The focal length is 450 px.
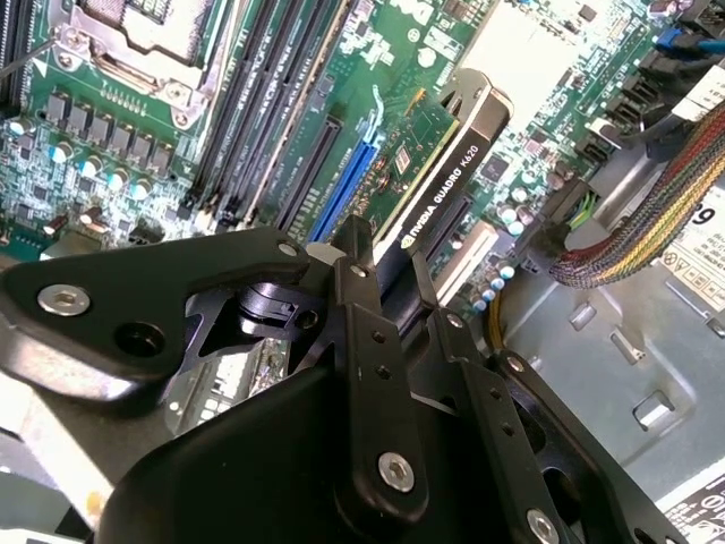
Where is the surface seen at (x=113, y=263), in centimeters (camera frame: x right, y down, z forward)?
(-4.3, -0.1, 7.8)

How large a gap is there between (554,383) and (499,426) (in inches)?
5.88

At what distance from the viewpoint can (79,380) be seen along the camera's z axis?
0.201ft

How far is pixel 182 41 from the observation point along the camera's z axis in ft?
0.67

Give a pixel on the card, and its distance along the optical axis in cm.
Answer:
[448,170], 14.5 cm

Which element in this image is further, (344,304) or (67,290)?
(344,304)

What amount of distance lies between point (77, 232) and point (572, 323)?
0.890 feet

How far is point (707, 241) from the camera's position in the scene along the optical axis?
176mm

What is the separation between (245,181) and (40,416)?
0.19 meters

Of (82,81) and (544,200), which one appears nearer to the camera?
(82,81)

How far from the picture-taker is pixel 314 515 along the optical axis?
60 millimetres

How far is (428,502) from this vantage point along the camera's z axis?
0.228 ft

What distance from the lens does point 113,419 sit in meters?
0.06

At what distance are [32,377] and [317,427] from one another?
0.137 ft

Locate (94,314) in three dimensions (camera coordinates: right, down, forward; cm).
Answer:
(-4.0, 0.6, 6.6)

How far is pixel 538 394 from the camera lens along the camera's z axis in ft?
0.36

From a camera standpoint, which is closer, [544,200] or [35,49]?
[35,49]

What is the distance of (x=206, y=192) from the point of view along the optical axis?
23.8 centimetres
